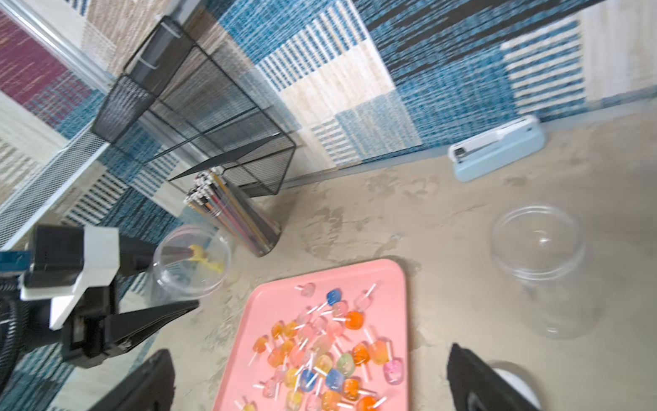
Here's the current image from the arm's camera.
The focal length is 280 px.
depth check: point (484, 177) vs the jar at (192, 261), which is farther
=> Point (484, 177).
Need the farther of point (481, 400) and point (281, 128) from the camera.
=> Point (281, 128).
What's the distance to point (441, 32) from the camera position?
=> Approximately 15.0 inches.
